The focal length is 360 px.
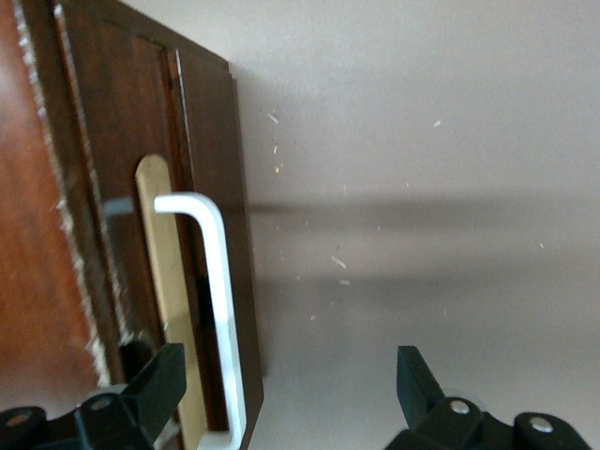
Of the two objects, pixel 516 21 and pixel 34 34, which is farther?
pixel 516 21

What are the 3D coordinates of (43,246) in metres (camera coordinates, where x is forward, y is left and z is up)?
(0.140, 0.101, -0.007)

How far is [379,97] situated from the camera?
304mm

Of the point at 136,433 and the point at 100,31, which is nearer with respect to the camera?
the point at 136,433

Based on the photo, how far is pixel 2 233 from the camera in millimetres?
141

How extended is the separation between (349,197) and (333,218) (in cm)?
2.5

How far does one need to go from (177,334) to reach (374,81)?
244 millimetres

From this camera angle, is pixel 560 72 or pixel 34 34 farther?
pixel 560 72

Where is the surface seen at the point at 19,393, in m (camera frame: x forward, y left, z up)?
(0.163, 0.128, -0.074)

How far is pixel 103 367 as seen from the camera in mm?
153

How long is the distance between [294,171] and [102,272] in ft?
0.679

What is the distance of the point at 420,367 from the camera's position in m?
0.127

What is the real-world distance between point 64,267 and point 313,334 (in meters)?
0.271

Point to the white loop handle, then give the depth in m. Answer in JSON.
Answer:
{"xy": [220, 310], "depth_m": 0.199}

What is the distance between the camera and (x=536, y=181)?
1.007ft

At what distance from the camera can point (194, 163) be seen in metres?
0.225

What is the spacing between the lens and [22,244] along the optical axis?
0.141 m

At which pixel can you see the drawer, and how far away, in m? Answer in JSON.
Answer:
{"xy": [198, 252], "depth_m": 0.218}

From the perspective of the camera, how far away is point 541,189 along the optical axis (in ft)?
1.012
